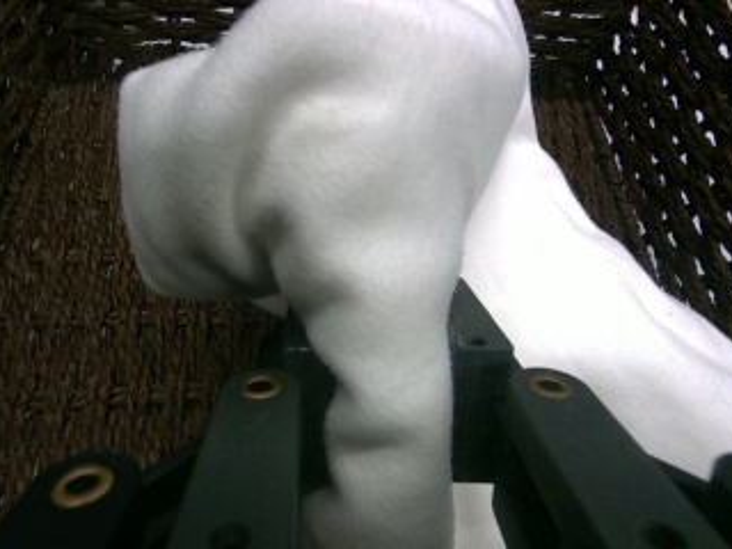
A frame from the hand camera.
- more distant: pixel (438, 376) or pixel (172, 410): pixel (172, 410)
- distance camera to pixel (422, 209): 6.9 cm
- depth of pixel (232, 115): 6.9 cm
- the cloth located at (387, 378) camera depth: 7.0 cm
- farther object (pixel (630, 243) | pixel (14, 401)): pixel (630, 243)
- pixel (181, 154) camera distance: 7.3 cm
